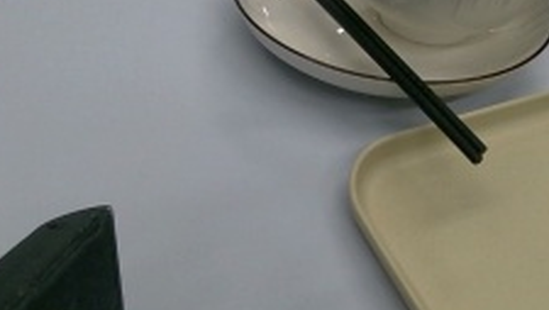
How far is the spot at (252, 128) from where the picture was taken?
~26.1 cm.
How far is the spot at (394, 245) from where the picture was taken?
~21.1 cm.
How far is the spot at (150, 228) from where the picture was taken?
~21.8 cm.
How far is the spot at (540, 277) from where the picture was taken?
~20.4 cm.
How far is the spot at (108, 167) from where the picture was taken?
~24.1 cm.
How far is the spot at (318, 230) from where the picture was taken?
~21.9 cm.
